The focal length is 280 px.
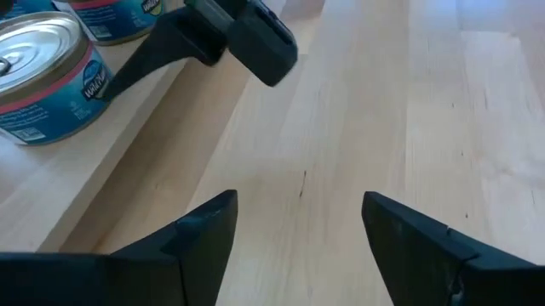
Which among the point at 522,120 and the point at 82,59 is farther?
the point at 522,120

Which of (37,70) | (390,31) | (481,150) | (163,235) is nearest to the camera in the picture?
(163,235)

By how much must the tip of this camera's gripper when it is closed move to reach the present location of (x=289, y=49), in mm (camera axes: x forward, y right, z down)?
(16, -4, -67)

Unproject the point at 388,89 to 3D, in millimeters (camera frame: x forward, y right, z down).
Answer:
(233, 96, -56)

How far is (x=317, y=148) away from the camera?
0.683 feet

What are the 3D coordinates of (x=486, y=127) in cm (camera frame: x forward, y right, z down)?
(20.0, 15.6, -2.0)

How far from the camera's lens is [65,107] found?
0.17 metres

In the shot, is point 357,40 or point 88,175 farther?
point 357,40

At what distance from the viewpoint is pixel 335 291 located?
153 mm

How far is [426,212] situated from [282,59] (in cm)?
13.0

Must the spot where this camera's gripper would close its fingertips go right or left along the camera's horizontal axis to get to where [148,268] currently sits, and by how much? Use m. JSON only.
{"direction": "left", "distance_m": 0.031}

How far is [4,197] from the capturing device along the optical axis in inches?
6.25

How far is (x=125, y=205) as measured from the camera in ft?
0.66

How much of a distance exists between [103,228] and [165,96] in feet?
0.42

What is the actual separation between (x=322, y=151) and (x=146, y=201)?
13.4cm

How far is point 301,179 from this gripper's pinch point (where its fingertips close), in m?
0.09

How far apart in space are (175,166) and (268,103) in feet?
0.31

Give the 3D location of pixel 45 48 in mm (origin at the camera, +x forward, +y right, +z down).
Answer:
(165, -139, -65)

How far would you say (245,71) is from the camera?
0.27 m

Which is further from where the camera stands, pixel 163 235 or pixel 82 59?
pixel 82 59

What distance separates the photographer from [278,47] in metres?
0.12

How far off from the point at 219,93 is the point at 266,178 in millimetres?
104

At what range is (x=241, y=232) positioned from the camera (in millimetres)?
179

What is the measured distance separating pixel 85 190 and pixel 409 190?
200 mm

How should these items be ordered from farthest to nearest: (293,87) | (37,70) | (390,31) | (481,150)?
(390,31) > (293,87) > (481,150) > (37,70)

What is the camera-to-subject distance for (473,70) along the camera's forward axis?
9.21 inches

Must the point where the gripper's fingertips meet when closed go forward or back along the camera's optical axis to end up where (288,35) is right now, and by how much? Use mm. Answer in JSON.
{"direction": "forward", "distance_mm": 20}
